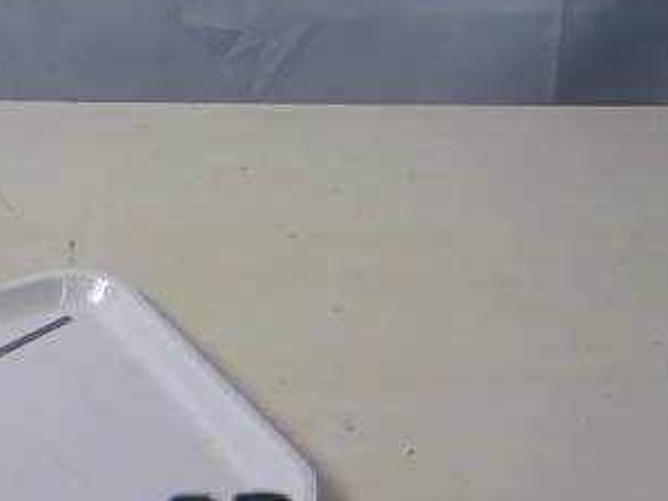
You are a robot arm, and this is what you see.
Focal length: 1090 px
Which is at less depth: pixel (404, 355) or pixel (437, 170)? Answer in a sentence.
Checking pixel (404, 355) against pixel (437, 170), the one with less depth is pixel (404, 355).

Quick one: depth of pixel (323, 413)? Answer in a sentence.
From the viewpoint of this photo, pixel (323, 413) is 43.4 centimeters away.

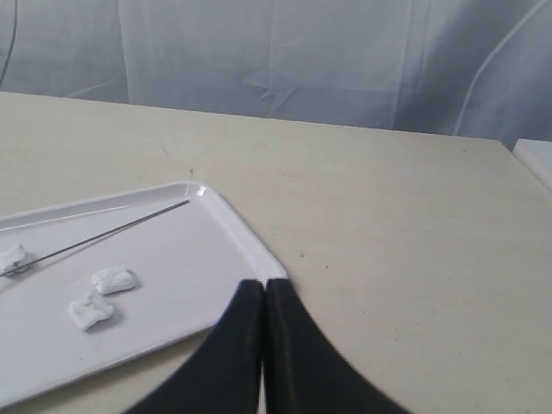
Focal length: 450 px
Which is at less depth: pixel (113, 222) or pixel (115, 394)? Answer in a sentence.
Checking pixel (113, 222) against pixel (115, 394), the one with less depth is pixel (115, 394).

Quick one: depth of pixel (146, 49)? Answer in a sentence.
From the viewpoint of this photo, pixel (146, 49) is 76.7 centimeters away.

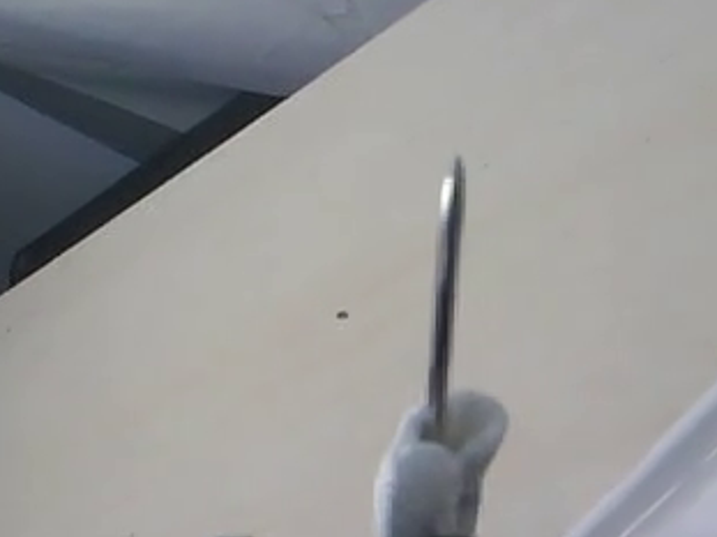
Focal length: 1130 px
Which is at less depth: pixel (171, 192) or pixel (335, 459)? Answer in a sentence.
Checking pixel (171, 192) against pixel (335, 459), the one with less depth is pixel (335, 459).

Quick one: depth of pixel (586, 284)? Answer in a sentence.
From the viewpoint of this photo, pixel (586, 284) is 45.9 centimeters away.

